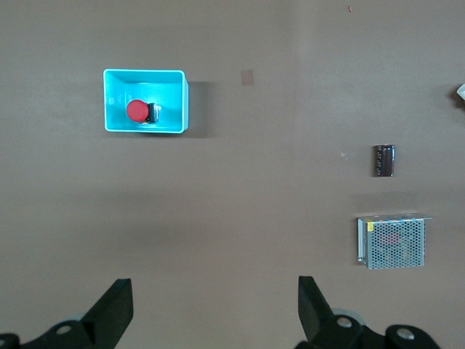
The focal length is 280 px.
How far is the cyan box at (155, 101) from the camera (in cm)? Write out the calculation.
True span ≈ 15.2 cm
Endpoints: (104, 100), (187, 102)
Apparent span = √((187 - 104)² + (102 - 100)²) = 83 px
Depth = focal length · true span / apparent span = 280 · 15.2 / 83 = 51.3 cm
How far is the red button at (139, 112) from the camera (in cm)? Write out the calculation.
True span ≈ 3.9 cm
Endpoints: (129, 102), (145, 118)
Apparent span = √((145 - 129)² + (118 - 102)²) = 23 px
Depth = focal length · true span / apparent span = 280 · 3.9 / 23 = 47.5 cm
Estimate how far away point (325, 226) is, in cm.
58.8
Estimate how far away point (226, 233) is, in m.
0.595
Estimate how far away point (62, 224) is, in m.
0.603
